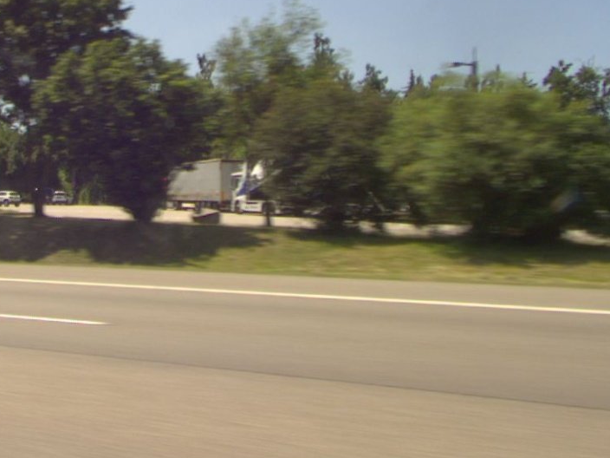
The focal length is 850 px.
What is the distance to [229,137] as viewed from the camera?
1183 inches

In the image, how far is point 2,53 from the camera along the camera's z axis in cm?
2828

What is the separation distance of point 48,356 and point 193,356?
4.52ft

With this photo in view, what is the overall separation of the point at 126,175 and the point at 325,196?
19.3ft

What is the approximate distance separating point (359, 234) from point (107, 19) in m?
11.6

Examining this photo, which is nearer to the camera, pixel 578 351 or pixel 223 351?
pixel 223 351

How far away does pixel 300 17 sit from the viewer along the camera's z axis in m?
28.5

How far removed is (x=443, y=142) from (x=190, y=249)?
7383mm

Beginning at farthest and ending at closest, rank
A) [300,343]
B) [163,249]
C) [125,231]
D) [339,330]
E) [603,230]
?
[125,231] > [163,249] > [603,230] > [339,330] > [300,343]

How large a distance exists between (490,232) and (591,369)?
1489 cm

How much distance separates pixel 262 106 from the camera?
28.6 m

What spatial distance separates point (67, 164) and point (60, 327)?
17.6 m

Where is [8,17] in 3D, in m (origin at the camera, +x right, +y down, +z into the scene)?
(-10.06, -6.98, 27.66)

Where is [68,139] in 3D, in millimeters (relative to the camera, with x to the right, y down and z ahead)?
(-7168, -2640, 25187)

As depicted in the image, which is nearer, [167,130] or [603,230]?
[603,230]

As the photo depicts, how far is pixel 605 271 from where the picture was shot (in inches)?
830

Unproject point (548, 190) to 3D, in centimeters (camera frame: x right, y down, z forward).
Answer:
(586, -96, 2331)

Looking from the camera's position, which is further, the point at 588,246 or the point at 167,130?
the point at 167,130

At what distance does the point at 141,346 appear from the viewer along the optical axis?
858 centimetres

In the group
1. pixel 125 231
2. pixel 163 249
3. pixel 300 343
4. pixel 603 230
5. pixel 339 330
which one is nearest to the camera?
pixel 300 343

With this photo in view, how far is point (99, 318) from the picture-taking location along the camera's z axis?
10.4 meters

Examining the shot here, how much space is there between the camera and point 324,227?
83.6 feet

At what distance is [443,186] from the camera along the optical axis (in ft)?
73.9
